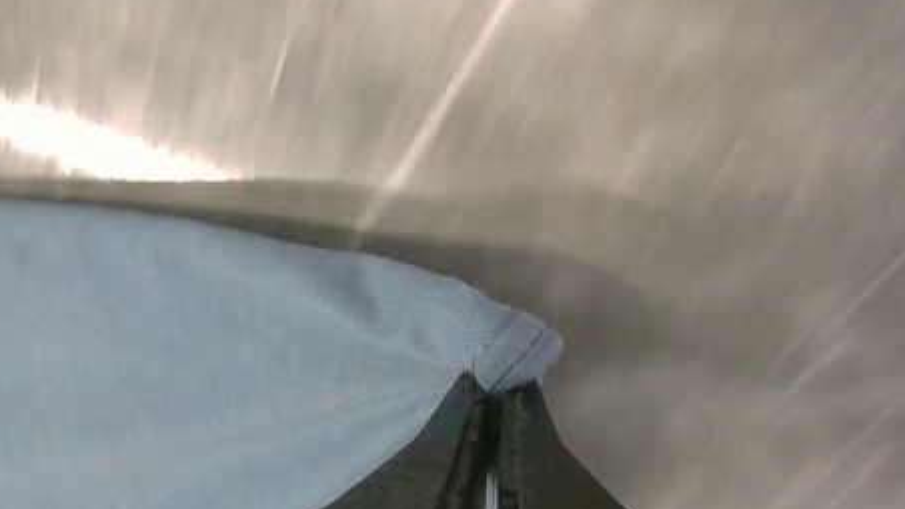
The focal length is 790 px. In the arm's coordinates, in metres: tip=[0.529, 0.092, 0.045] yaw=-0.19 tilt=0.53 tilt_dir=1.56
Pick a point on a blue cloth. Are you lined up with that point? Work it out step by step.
Blue cloth: at (85, 365)
Spot straight below the gripper: (515, 335)
Error right in the picture ≈ -0.104 m
Error up in the picture ≈ -0.013 m
Picture right, in the arm's axes = (cos(yaw), sin(yaw)) = (cos(-0.19), sin(-0.19)) = (0.982, -0.189)
Picture up, in the arm's axes = (-sin(yaw), cos(yaw)) = (0.189, 0.982)
Move = error right · picture right + error up · picture up = -0.104 · (0.982, -0.189) + (-0.013) · (0.189, 0.982) = (-0.105, 0.007) m
Goal = tip + move = (0.529, 0.092) + (-0.105, 0.007) = (0.424, 0.099) m
Length of the move = √((-0.105)² + 0.007²) = 0.105 m
Lined up (within 0.02 m)? 0.105 ≥ 0.02, so no
